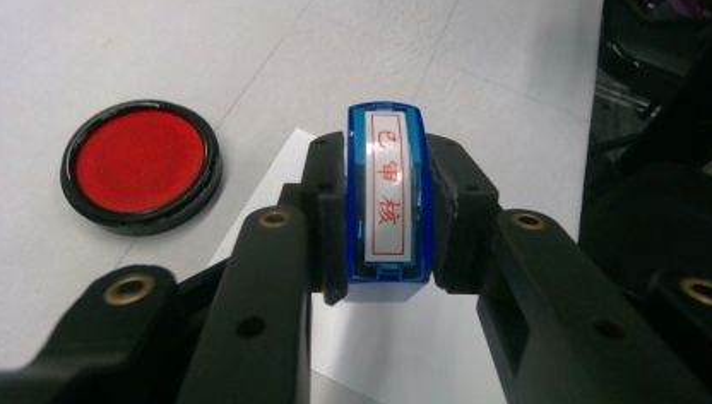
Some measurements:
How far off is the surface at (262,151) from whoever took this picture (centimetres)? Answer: About 19.6 centimetres.
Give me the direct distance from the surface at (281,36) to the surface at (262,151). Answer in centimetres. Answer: Estimated: 8.7 centimetres.
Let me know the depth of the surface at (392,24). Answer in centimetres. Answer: It's about 25.0 centimetres away.
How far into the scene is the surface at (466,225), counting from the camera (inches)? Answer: Its depth is about 3.4 inches.
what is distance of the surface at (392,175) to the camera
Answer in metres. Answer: It's about 0.098 metres away.
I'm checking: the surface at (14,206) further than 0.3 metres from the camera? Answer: No.
